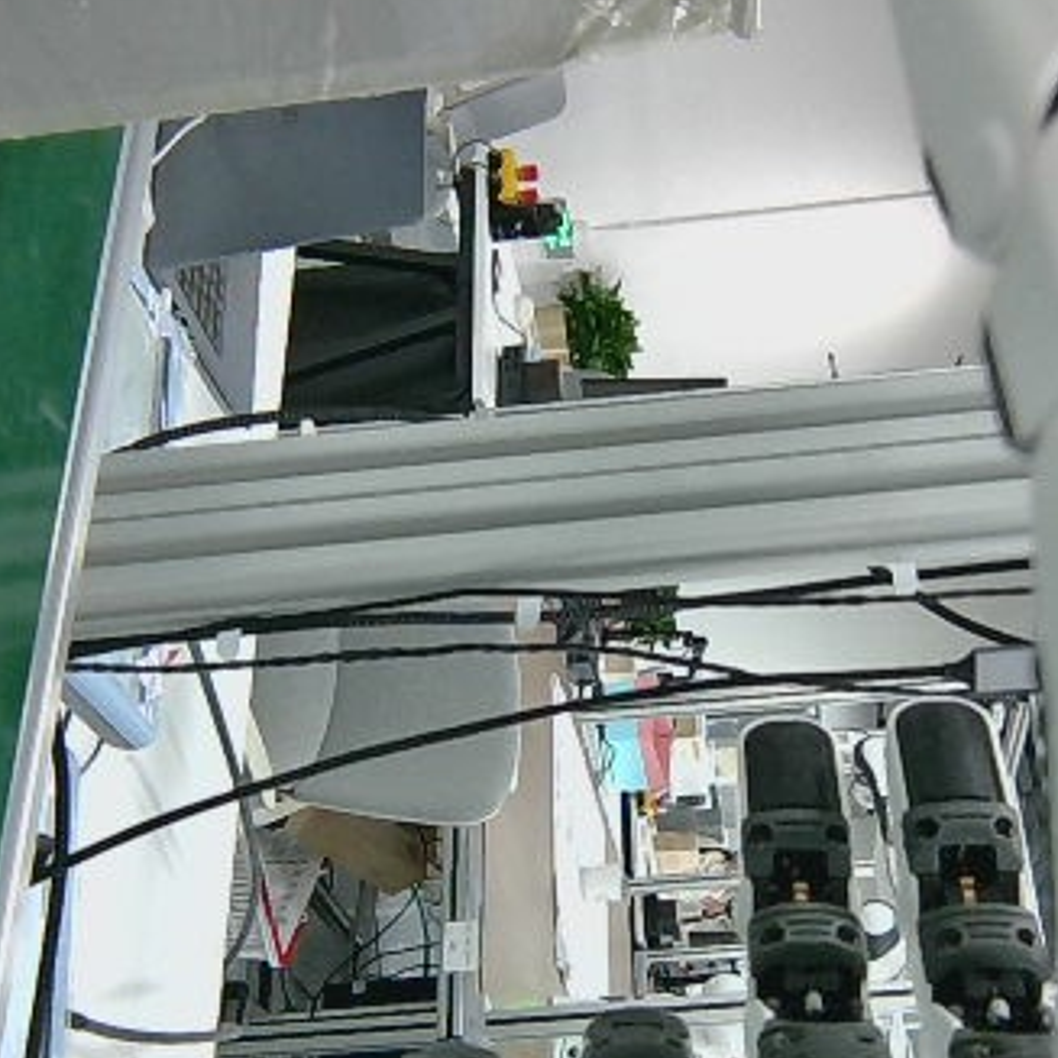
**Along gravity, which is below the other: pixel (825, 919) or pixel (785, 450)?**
It's pixel (825, 919).

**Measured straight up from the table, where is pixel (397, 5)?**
It's 95 millimeters up.

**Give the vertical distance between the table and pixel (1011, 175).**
Its height is 162 millimeters.

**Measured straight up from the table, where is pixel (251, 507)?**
It's 0 millimeters up.

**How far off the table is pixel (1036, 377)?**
It's 162 millimeters up.

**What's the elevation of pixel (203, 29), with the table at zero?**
It's 61 millimeters up.

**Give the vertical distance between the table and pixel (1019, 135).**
Its height is 163 millimeters.

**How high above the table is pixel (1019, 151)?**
Its height is 163 millimeters.

